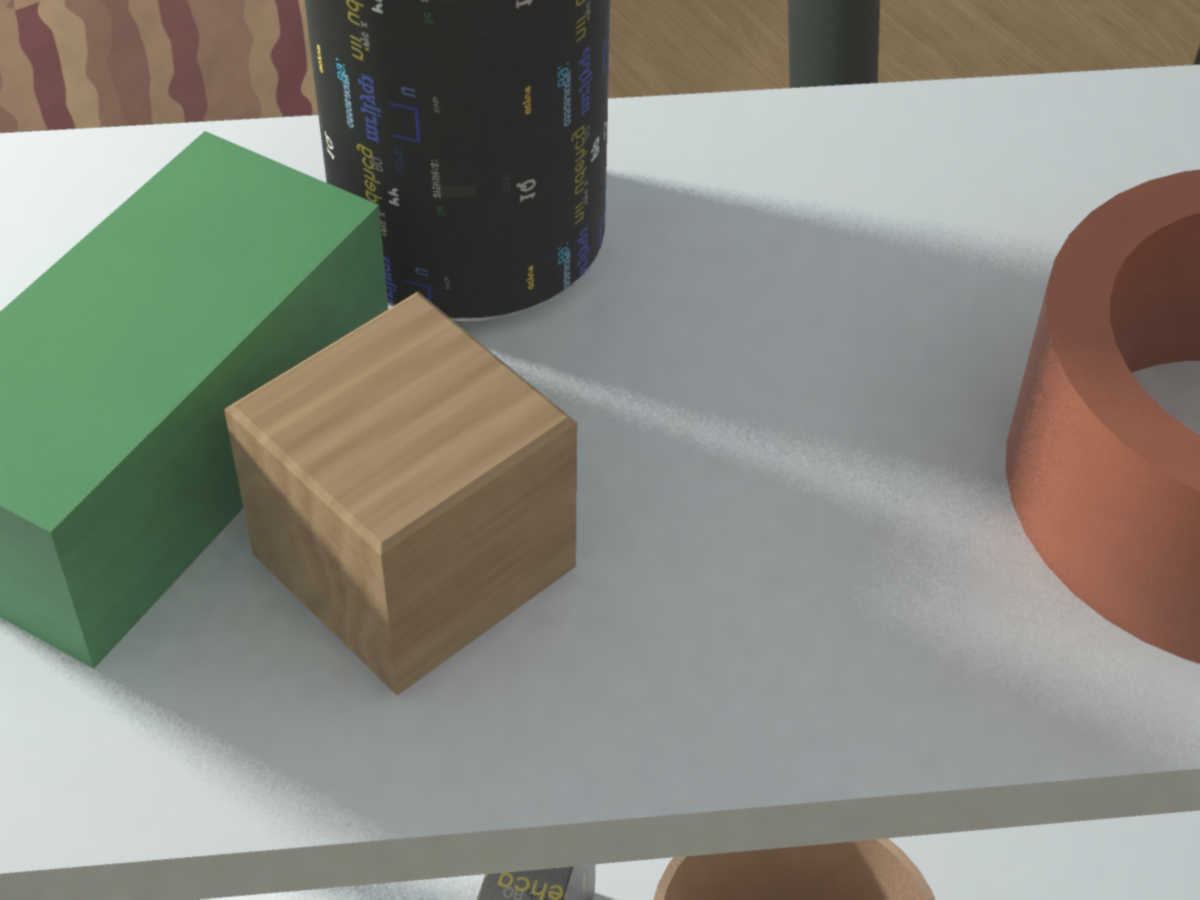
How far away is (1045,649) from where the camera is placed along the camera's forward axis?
0.400 m

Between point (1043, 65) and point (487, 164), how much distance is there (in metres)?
2.598

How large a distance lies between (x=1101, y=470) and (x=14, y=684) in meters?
0.220

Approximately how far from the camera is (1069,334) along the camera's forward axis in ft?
1.284

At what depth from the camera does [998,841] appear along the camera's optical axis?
0.706m

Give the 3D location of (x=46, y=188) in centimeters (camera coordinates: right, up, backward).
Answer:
(-13.8, 6.5, -48.7)

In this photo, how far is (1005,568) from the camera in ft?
1.355

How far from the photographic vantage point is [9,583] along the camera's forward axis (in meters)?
0.386

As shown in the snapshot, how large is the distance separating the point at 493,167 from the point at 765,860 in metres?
0.287

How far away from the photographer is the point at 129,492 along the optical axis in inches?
14.88

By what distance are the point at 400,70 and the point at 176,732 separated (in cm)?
14.1

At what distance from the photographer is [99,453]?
37.2 cm

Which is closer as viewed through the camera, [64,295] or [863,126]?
[64,295]

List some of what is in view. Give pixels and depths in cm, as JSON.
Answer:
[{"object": "block", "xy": [160, 378], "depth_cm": 38.5}]

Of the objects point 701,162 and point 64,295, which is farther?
point 701,162

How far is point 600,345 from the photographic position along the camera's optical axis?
0.454 metres

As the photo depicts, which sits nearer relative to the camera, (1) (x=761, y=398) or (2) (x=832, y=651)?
(2) (x=832, y=651)

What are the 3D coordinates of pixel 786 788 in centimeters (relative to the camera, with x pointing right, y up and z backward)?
(3.6, -6.5, -37.7)
